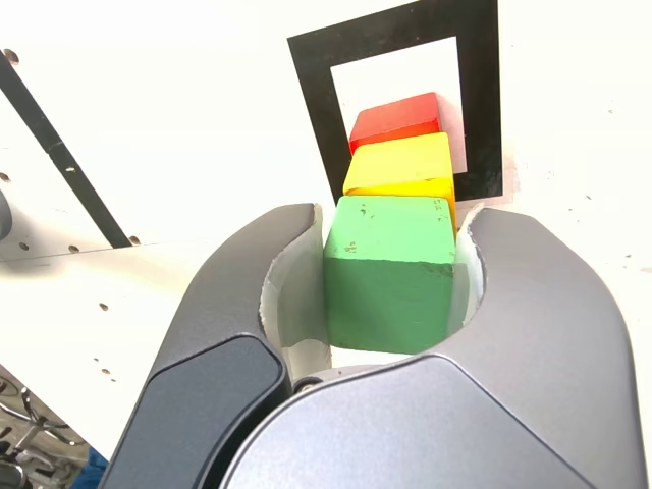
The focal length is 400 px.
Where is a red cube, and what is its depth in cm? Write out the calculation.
Pixel: (398, 116)
Endpoints: (350, 133), (439, 110)
Size in pixels = sqrt((439 - 350)**2 + (133 - 110)**2) = 92 px
True size ~ 4.1 cm
Depth = focal length * true size / size in pixels = 400 * 4.1 / 92 = 17.8 cm
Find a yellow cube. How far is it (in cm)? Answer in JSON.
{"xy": [400, 169], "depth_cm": 15.0}
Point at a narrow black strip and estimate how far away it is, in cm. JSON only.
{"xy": [61, 163], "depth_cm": 27.5}
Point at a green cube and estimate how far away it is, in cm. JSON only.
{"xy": [392, 276], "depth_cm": 11.0}
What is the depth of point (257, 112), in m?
0.224
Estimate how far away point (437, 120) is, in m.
0.170
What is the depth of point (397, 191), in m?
0.144
